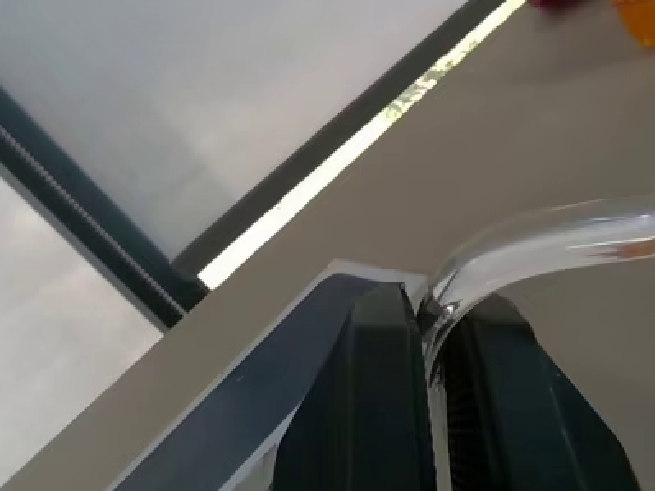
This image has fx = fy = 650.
Q1. How far into the scene is point <54, 9>, counting from the camera?
Options: 12.9 centimeters | 27.6 centimeters | 58.9 centimeters
A1. 58.9 centimeters

Q2. Which object has the greater depth, point <340, 196> or point <404, 329>?
Options: point <340, 196> | point <404, 329>
A2. point <340, 196>

Q3. How far away does point <373, 104> sit from the point where this was shot?
Options: 16.9 centimeters | 74.2 centimeters | 35.4 centimeters
A3. 74.2 centimeters

Q4. Pick the nearer of point <189, 248> and point <214, 490>.
Options: point <189, 248> | point <214, 490>
A4. point <214, 490>

